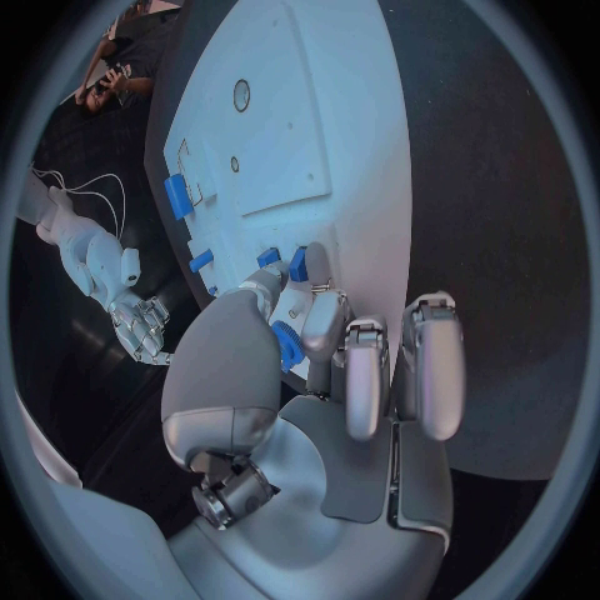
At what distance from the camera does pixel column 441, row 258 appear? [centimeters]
8
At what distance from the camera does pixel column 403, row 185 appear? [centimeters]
8
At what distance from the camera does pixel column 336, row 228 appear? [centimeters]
12
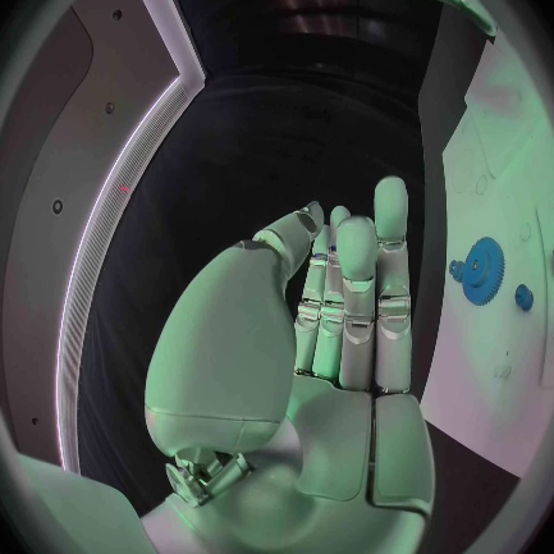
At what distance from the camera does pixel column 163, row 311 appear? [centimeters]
73
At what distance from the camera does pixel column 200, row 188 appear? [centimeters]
81
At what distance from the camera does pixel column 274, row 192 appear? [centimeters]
70
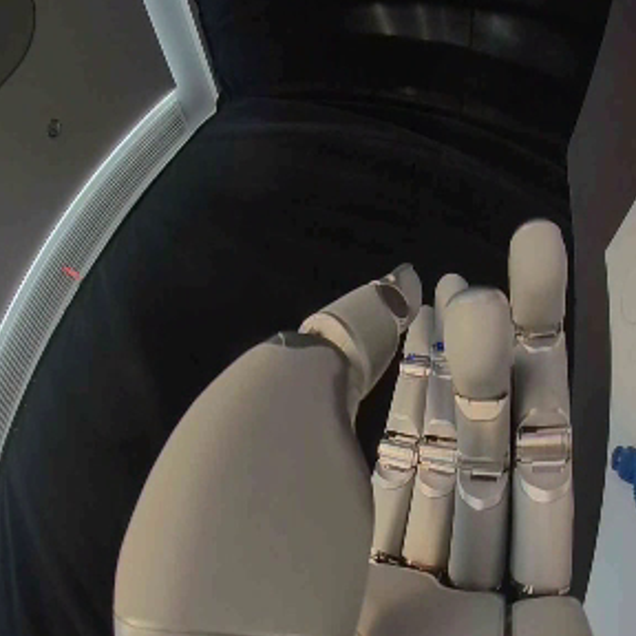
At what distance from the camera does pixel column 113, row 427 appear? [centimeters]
76
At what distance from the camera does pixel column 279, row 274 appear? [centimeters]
83
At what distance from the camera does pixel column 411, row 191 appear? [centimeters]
85
